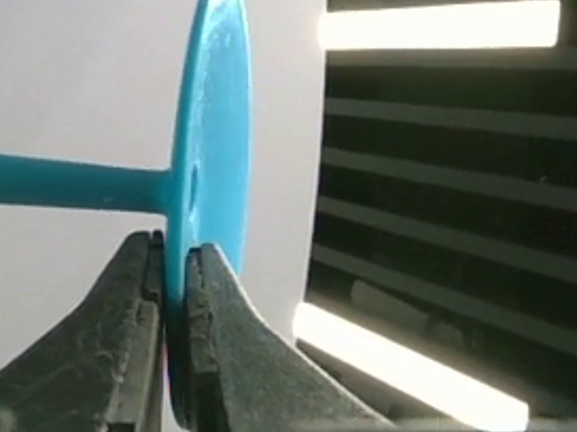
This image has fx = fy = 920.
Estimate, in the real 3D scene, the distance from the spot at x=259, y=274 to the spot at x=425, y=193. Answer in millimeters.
1761 mm.

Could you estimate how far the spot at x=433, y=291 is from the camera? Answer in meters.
2.495 m.

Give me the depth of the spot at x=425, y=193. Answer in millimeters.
2563 mm.

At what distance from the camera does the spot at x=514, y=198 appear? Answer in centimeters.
235.8 cm.

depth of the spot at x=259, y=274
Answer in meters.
0.850 m.

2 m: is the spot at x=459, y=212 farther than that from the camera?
Yes.

